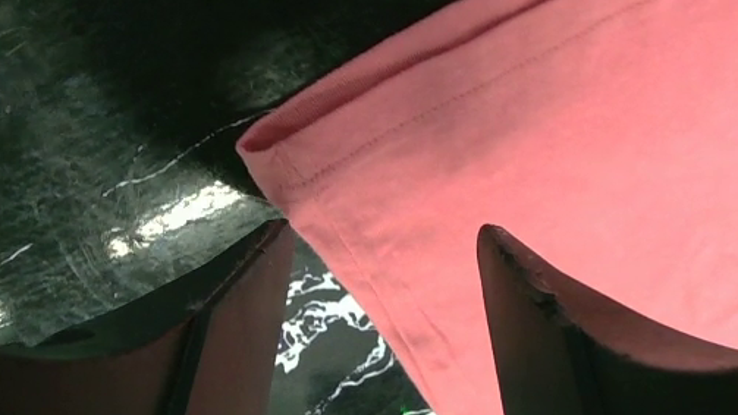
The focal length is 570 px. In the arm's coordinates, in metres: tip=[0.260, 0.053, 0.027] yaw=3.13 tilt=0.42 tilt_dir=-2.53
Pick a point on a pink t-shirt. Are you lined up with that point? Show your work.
Pink t-shirt: at (638, 103)
Going straight down, the gripper lands at: (363, 199)
Offset right in the image ≈ 0.092 m
Offset up in the image ≈ 0.015 m
Image right, in the arm's axes = (cos(yaw), sin(yaw)) = (cos(3.13), sin(3.13)) = (-1.000, 0.012)
Image up, in the arm's axes = (-sin(yaw), cos(yaw)) = (-0.012, -1.000)
Move = offset right * image right + offset up * image up = 0.092 * (-1.000, 0.012) + 0.015 * (-0.012, -1.000) = (-0.092, -0.014) m
Target = tip + move = (0.260, 0.053) + (-0.092, -0.014) = (0.168, 0.039) m
Length of the move = sqrt((-0.092)^2 + (-0.014)^2) = 0.093 m
Lined up (within 0.02 m)? 0.093 >= 0.02, so no
